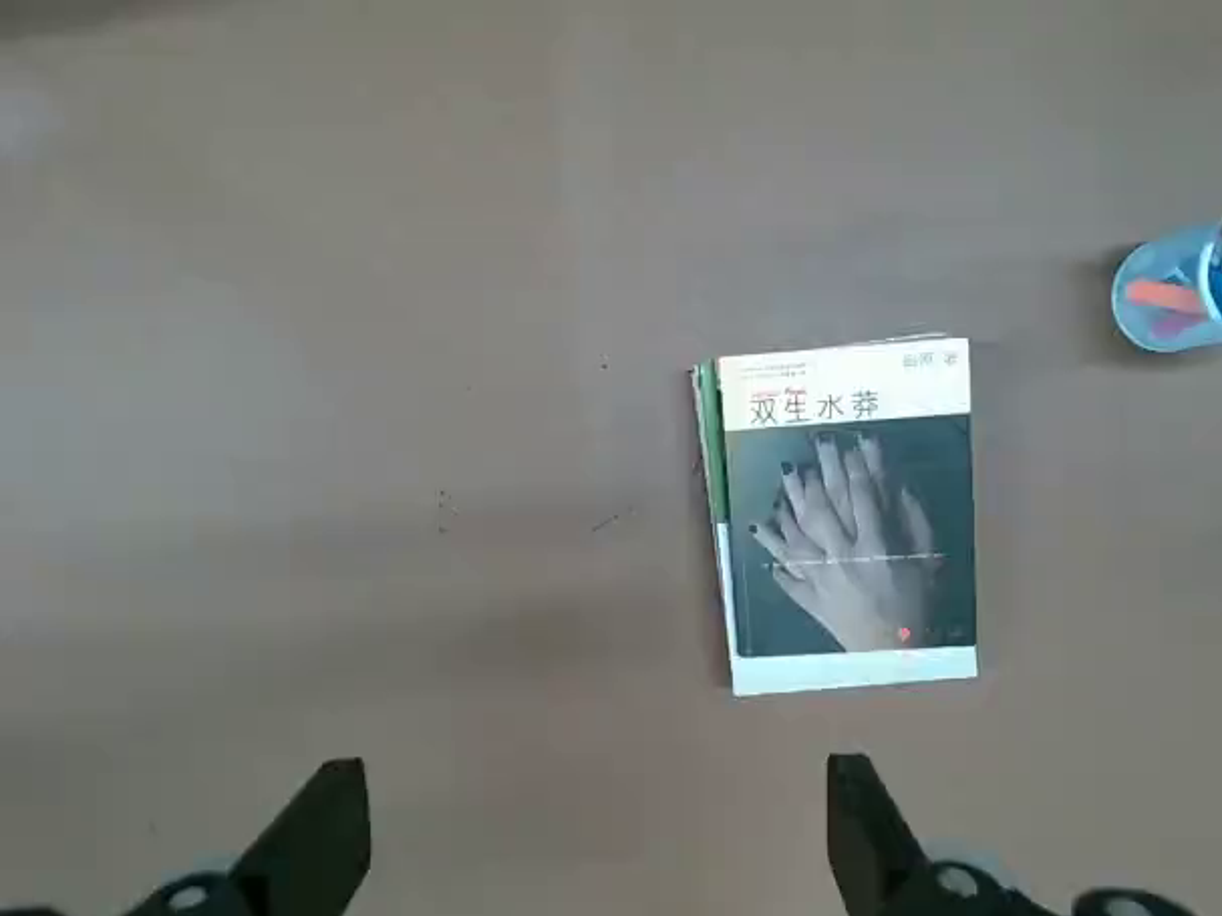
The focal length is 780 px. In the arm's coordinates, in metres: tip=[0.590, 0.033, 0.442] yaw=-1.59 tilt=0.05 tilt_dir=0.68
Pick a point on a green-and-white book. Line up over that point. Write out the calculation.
Green-and-white book: pixel (713, 449)
Spot straight below the gripper: (657, 515)
Offset right in the image: about 0.040 m
Offset up in the image: about 0.050 m
Image right, in the arm's axes = (cos(yaw), sin(yaw)) = (cos(-1.59), sin(-1.59)) = (-0.019, -1.000)
Image up, in the arm's axes = (-sin(yaw), cos(yaw)) = (1.000, -0.019)
Move = offset right * image right + offset up * image up = 0.040 * (-0.019, -1.000) + 0.050 * (1.000, -0.019) = (0.049, -0.041) m
Target = tip + move = (0.590, 0.033) + (0.049, -0.041) = (0.639, -0.008) m
Length of the move = sqrt(0.049^2 + (-0.041)^2) = 0.064 m
Lined up before moving (within 0.02 m)? 0.064 >= 0.02, so no
